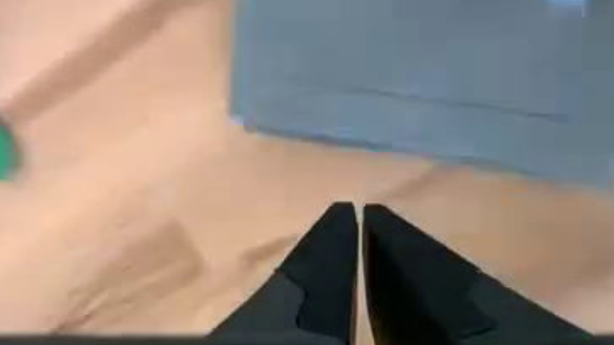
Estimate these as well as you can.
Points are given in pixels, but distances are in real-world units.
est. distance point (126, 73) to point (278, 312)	151 mm.
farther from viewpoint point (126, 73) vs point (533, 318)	Point (126, 73).
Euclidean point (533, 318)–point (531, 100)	120 mm.
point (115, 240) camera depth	214 mm.
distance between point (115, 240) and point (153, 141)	44 mm.
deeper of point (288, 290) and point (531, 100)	Point (531, 100).
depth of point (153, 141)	199 mm.
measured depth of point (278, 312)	64 mm.
